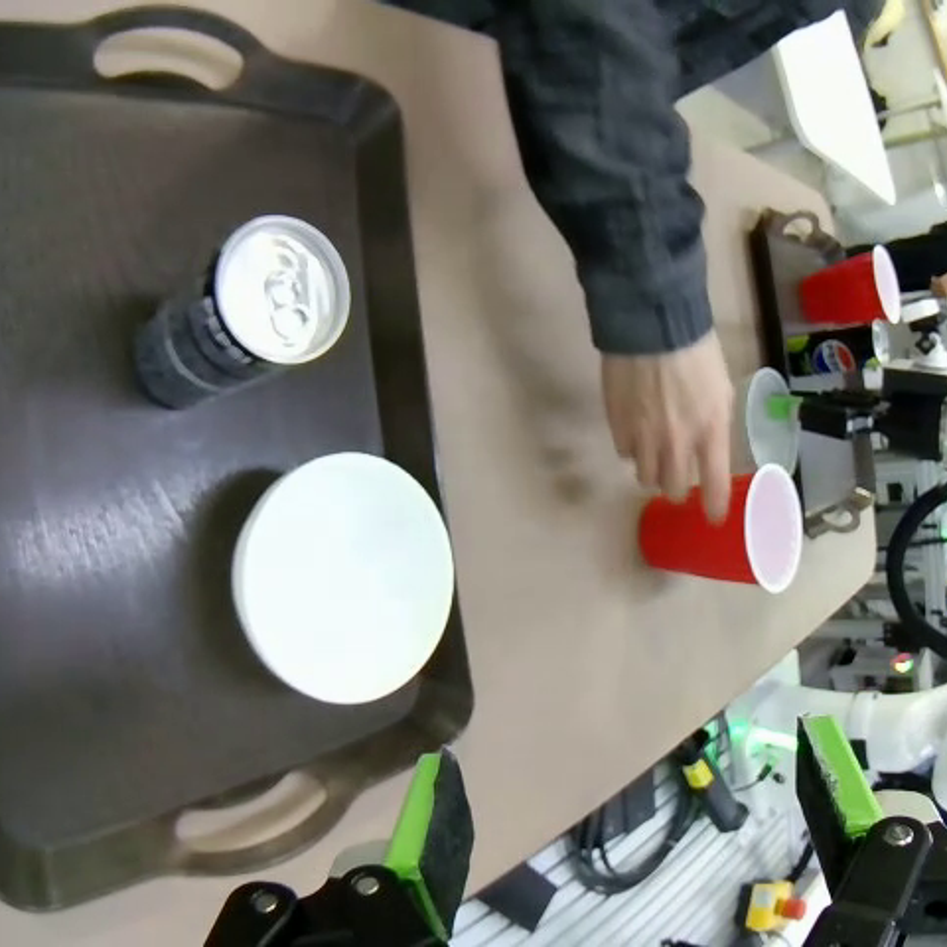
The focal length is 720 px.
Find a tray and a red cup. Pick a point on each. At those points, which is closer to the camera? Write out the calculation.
Tray: at (127, 711), depth ≈ 27.9 cm
Red cup: at (752, 547), depth ≈ 52.9 cm
Compare the depths: 27.9 < 52.9
Closer to the camera: tray
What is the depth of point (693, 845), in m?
0.91
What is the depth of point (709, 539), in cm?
54.2
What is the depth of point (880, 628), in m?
2.71
